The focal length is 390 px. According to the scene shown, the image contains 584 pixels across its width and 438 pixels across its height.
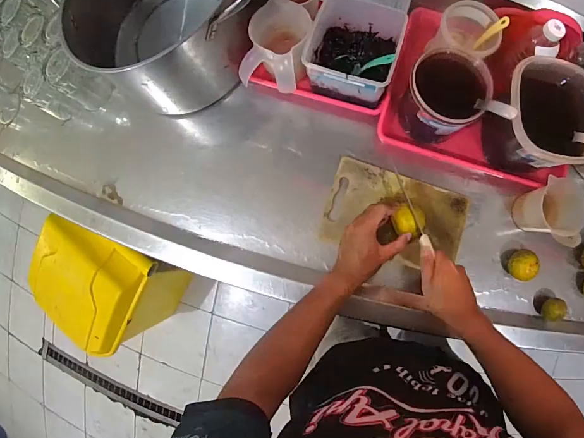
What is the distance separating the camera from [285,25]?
1.917 ft

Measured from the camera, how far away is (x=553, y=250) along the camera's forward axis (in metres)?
0.64

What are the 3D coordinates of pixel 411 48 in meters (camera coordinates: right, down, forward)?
(0.207, -0.312, 0.634)

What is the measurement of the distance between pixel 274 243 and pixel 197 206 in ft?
0.52

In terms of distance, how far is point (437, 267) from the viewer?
0.54m

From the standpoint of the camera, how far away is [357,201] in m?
0.65

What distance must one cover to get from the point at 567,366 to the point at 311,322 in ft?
4.83

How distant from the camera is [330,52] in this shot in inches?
25.14

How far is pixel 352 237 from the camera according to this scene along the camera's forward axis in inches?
23.34

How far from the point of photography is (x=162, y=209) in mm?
708

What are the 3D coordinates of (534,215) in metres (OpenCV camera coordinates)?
(0.388, 0.001, 0.542)

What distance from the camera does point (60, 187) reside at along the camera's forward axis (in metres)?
0.74

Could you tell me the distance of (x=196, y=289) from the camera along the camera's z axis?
1.53 meters

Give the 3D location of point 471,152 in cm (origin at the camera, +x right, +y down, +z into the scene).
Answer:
(32.0, -11.8, 64.0)
